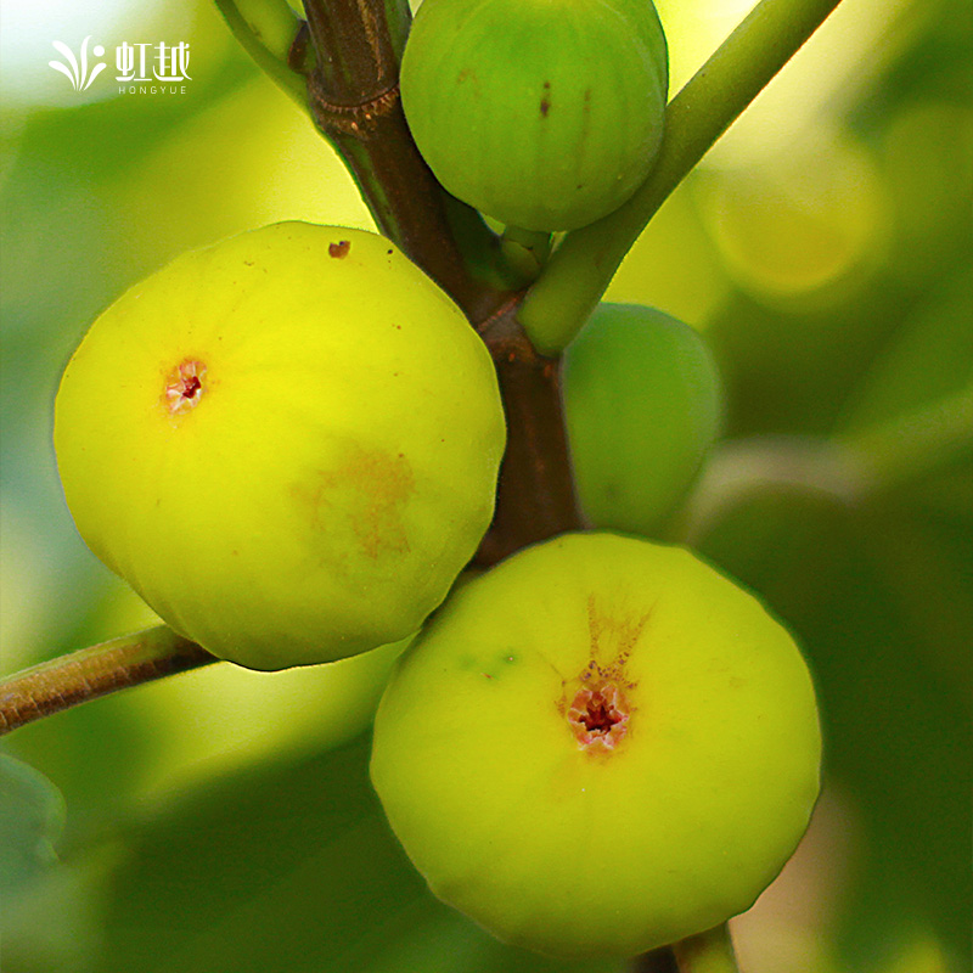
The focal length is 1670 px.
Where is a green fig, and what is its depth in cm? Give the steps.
Location: (285, 445)
Edges: (58, 394), (493, 489)
Size in the image = √((493 - 58)² + (489 - 394)²) = 445 px
Physical size ≈ 5.0 cm
Depth = focal length × physical size / size in the image = 1670 × 5.0 / 445 = 18.8 cm
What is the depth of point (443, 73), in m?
0.189
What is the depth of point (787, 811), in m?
0.199
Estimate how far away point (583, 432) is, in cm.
23.6
